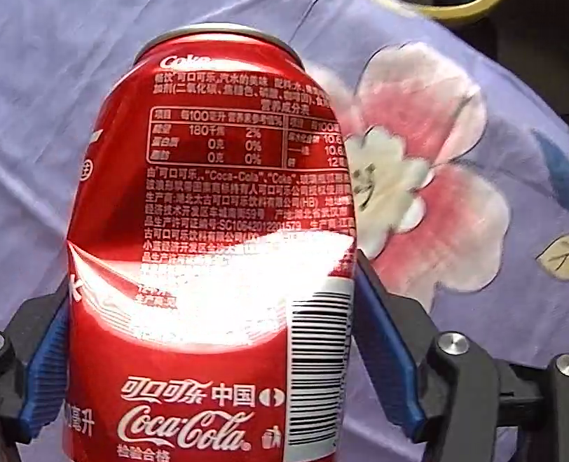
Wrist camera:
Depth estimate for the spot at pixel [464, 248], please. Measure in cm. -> 22.1
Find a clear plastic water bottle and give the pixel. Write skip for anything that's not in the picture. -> skip
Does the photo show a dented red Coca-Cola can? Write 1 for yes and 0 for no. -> 1
